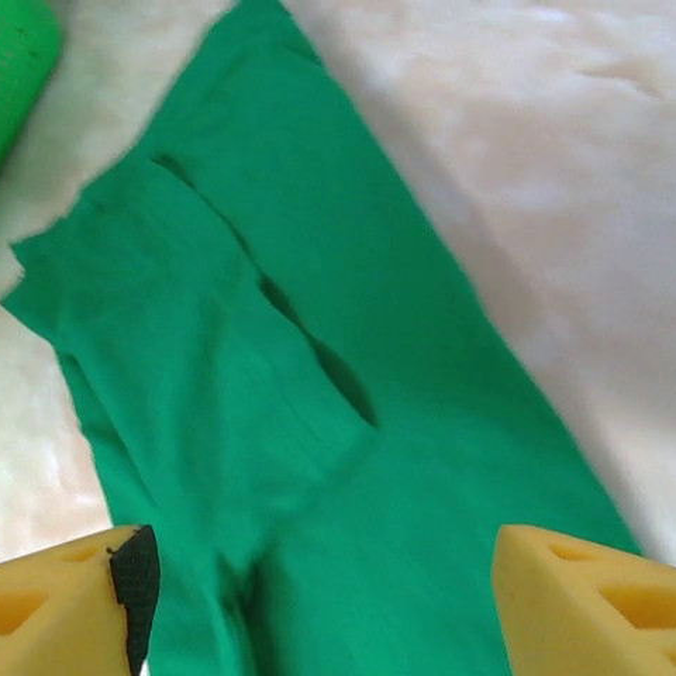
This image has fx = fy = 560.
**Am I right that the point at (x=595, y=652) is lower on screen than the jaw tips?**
yes

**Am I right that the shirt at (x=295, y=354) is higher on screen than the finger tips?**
yes

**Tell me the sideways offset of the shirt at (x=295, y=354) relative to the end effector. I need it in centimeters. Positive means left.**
1.0

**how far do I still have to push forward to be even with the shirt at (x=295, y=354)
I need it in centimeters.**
11.6

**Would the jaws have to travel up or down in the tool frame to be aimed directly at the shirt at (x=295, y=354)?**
down

